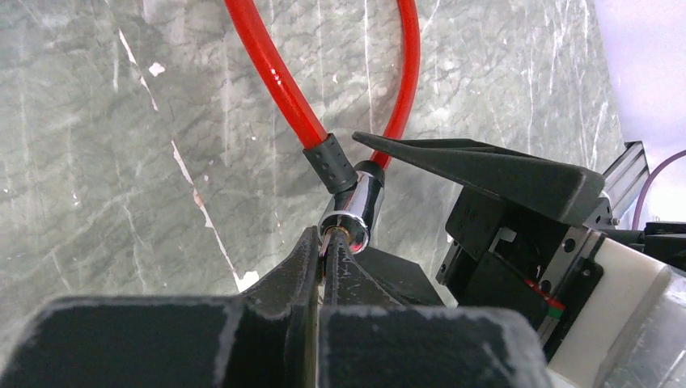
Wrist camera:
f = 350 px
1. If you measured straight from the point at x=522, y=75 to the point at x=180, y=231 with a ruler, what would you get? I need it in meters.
Approx. 0.370 m
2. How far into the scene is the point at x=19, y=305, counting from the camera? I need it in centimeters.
Approx. 14.6 cm
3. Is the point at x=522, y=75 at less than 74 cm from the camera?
Yep
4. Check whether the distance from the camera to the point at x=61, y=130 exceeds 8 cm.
Yep
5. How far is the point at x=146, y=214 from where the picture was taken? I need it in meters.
Approx. 0.174 m
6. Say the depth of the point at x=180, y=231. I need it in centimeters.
Approx. 18.2 cm
